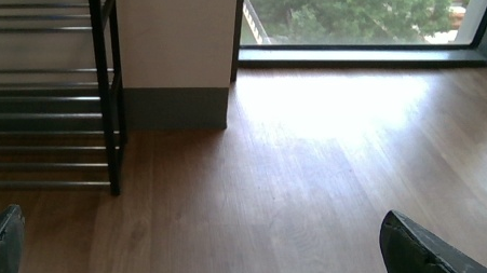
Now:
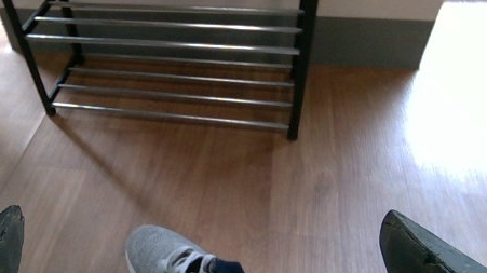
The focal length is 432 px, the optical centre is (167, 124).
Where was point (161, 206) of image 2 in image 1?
out of view
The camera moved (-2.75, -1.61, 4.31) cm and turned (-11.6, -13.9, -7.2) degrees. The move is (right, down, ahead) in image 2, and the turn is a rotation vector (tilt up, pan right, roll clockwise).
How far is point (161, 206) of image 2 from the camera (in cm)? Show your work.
In image 1: out of view, so can't triangulate
Depth ≈ 69.0 cm
